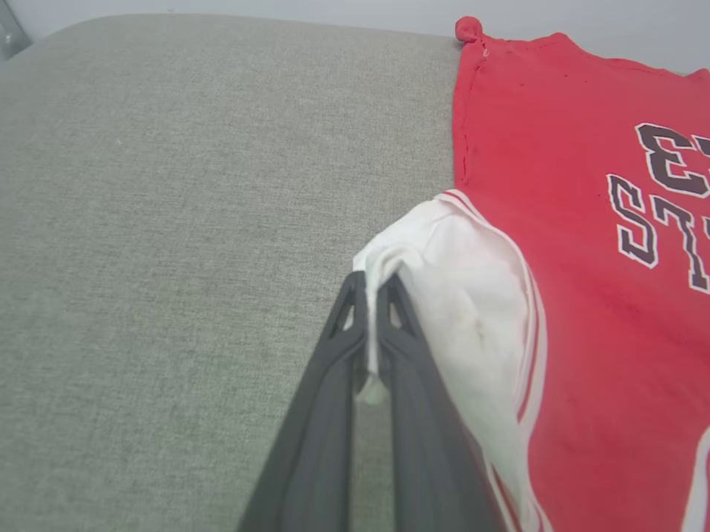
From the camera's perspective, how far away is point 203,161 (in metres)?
0.228

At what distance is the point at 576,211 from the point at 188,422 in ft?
0.754

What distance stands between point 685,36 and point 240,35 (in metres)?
0.641

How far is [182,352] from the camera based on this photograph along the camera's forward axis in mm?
166

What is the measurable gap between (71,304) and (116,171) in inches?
3.50

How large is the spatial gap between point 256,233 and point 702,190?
296mm

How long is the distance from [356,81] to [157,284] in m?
0.214

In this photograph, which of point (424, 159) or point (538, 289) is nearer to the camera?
point (538, 289)

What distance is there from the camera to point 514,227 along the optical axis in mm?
191

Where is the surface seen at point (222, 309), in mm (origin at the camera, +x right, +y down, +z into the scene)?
(-62, 20, 175)

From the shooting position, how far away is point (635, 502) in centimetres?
12.2

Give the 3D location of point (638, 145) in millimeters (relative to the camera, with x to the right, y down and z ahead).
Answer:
(214, -92, 246)

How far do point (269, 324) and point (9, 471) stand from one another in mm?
111

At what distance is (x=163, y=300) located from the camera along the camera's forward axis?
178 mm

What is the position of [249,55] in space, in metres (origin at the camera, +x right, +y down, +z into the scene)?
(-0.092, -0.185, 0.315)

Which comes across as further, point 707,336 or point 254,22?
point 254,22

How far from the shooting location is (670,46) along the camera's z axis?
0.487m

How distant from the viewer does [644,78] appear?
32.5cm

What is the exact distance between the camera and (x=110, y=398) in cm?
15.7

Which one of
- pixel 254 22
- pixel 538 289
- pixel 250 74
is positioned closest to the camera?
pixel 538 289

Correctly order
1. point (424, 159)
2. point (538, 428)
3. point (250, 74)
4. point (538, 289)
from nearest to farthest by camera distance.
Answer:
1. point (538, 428)
2. point (538, 289)
3. point (424, 159)
4. point (250, 74)

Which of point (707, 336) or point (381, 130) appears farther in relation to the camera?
point (381, 130)

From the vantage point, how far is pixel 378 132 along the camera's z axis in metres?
0.245
